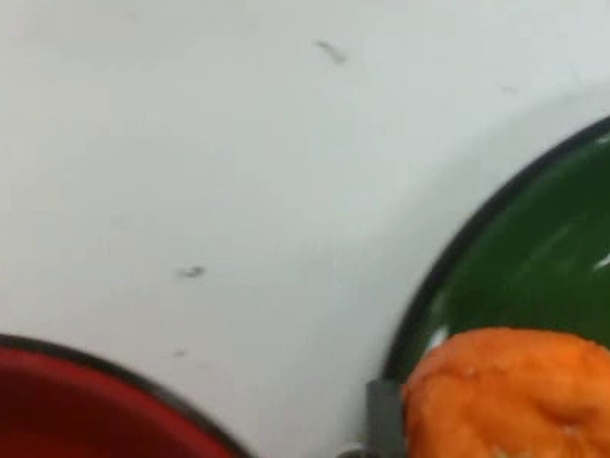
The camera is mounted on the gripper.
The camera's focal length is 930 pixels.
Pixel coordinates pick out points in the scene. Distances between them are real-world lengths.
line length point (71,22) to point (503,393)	8.1 inches.
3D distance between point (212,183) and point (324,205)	1.4 inches.
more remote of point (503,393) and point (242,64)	Point (242,64).
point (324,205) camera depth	11.0 inches.
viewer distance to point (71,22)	12.1 inches.
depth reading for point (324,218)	11.0 inches.
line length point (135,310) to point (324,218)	2.5 inches.
